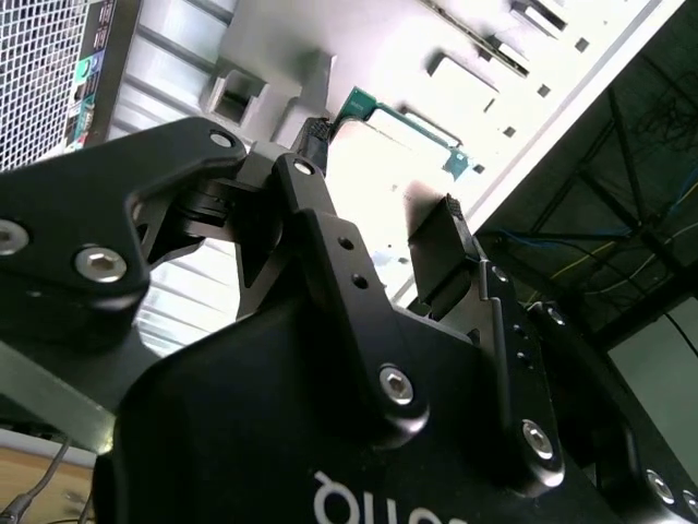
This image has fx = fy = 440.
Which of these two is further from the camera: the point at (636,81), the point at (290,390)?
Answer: The point at (636,81).
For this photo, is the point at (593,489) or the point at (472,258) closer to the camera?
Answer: The point at (593,489).
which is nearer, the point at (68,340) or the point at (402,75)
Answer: The point at (68,340).
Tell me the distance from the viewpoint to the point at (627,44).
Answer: 326 mm.
